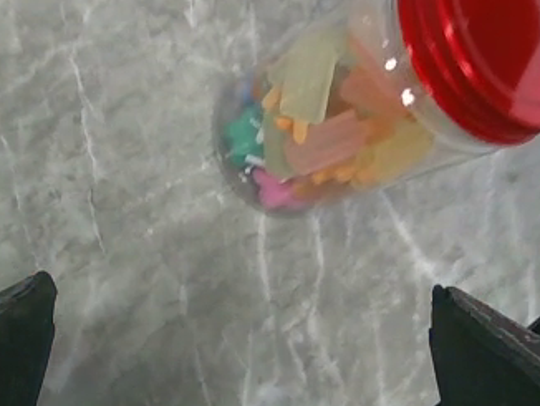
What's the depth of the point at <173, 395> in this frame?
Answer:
23.2 centimeters
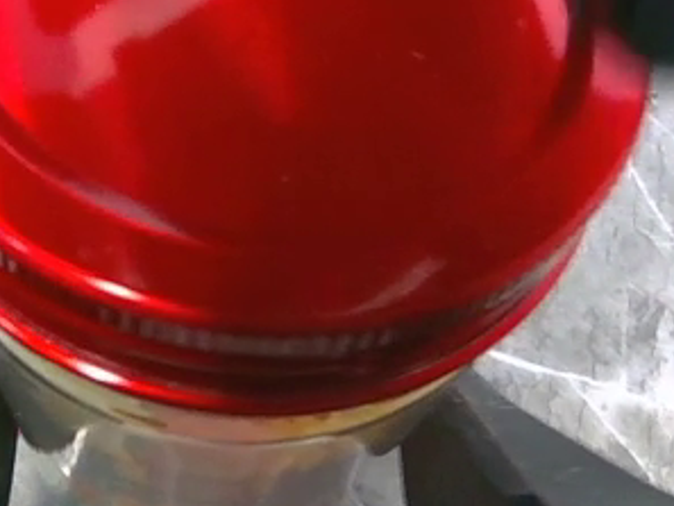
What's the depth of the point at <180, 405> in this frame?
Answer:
6.2 centimeters
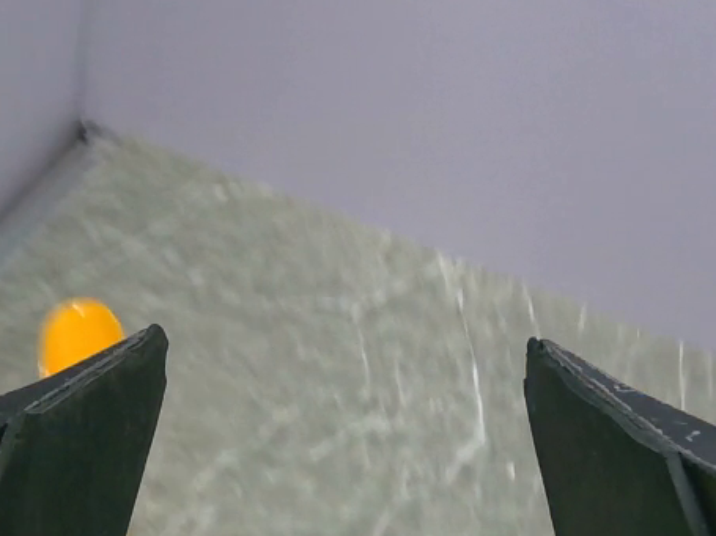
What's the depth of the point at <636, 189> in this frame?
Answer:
69.7 centimeters
